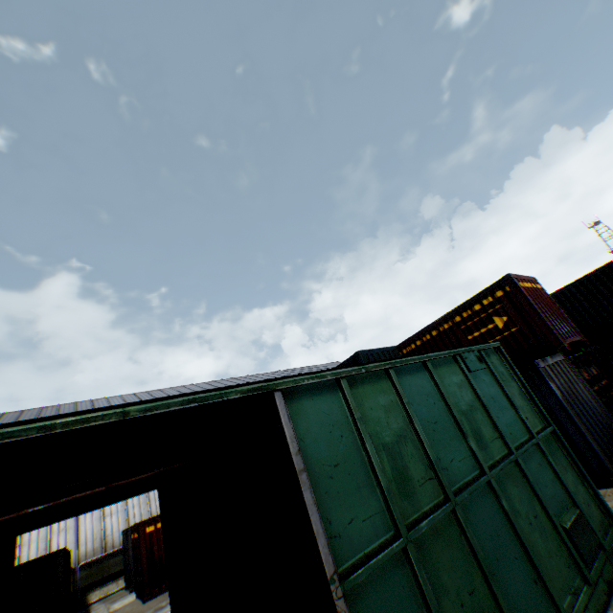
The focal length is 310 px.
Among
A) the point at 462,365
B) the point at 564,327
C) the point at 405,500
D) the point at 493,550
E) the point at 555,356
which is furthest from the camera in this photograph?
the point at 564,327

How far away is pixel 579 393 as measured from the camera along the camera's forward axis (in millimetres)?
8547

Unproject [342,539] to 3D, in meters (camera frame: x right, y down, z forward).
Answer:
(0.30, 1.95, 2.56)

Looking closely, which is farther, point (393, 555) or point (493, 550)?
point (493, 550)

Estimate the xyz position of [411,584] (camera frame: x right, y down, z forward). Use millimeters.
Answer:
(908, 2408, 2652)

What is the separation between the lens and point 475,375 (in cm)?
508

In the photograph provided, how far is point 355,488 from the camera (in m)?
2.88

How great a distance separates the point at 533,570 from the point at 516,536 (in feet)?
1.03

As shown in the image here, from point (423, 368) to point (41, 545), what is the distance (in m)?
27.8

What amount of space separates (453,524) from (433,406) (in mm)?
1304

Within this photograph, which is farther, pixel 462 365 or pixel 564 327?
pixel 564 327

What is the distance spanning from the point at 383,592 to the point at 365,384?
183 centimetres

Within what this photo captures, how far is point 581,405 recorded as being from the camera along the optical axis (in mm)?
8188

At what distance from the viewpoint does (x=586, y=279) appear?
15062 mm

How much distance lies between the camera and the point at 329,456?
292 cm

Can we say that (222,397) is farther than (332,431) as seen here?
No

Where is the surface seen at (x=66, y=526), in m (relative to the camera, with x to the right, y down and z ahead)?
(-16.10, 14.75, 20.56)

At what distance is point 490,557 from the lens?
3232 mm

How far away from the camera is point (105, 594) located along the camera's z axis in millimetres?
17750

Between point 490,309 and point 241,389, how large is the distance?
37.0 ft

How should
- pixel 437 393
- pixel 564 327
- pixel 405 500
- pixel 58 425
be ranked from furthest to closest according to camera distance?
pixel 564 327, pixel 437 393, pixel 405 500, pixel 58 425

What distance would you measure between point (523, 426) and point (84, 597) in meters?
26.5

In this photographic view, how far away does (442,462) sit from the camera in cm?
363
